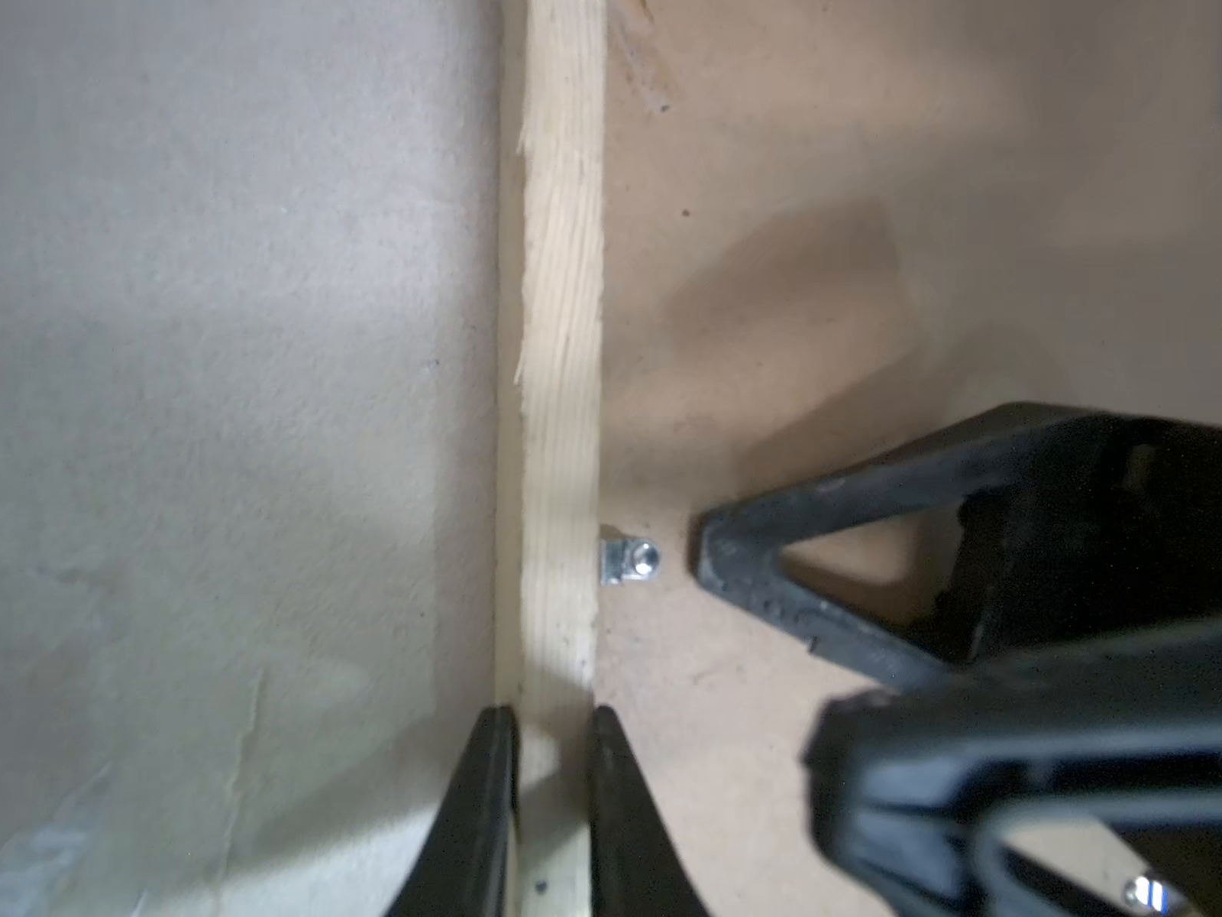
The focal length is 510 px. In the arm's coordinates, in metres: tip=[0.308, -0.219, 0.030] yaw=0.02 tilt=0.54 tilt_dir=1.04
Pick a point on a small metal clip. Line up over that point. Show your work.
Small metal clip: at (628, 560)
Spot straight below the gripper: (522, 701)
Error right in the image ~ 0.022 m
Error up in the image ~ 0.028 m
Image right, in the arm's axes = (cos(yaw), sin(yaw)) = (cos(0.02), sin(0.02)) = (1.000, 0.020)
Image up, in the arm's axes = (-sin(yaw), cos(yaw)) = (-0.020, 1.000)
Move = error right * image right + error up * image up = 0.022 * (1.000, 0.020) + 0.028 * (-0.020, 1.000) = (0.021, 0.028) m
Target = tip + move = (0.308, -0.219) + (0.021, 0.028) = (0.329, -0.191) m
Distance to move = sqrt(0.021**2 + 0.028**2) = 0.035 m
Already lined up (within 0.02 m)? 0.035 >= 0.02, so no
